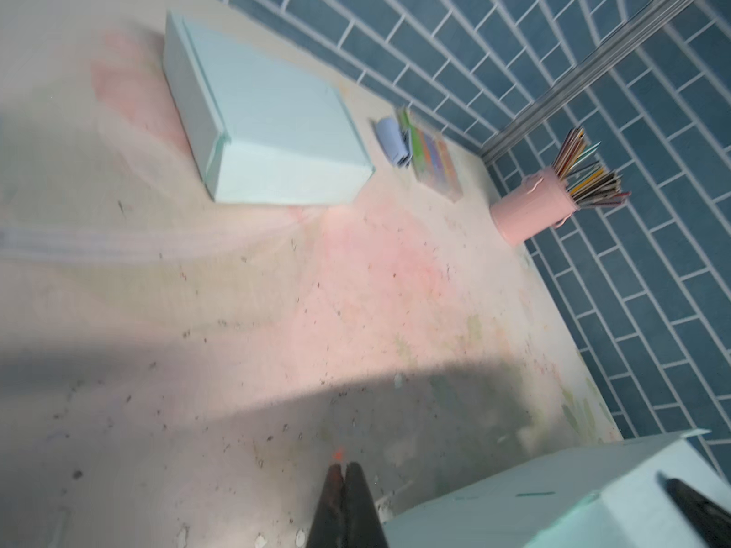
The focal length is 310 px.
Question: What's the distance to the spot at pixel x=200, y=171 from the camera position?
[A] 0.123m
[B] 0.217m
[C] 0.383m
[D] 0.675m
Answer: B

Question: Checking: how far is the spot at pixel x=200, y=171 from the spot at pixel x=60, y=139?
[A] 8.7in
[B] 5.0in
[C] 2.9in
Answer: C

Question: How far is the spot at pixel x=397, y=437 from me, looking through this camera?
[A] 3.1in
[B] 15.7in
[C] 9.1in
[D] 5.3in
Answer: C

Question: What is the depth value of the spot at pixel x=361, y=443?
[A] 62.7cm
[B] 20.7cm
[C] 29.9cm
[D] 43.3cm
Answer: B

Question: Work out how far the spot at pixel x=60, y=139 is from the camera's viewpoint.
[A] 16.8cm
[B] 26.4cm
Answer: A

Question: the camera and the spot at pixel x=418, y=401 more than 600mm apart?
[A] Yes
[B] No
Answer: B

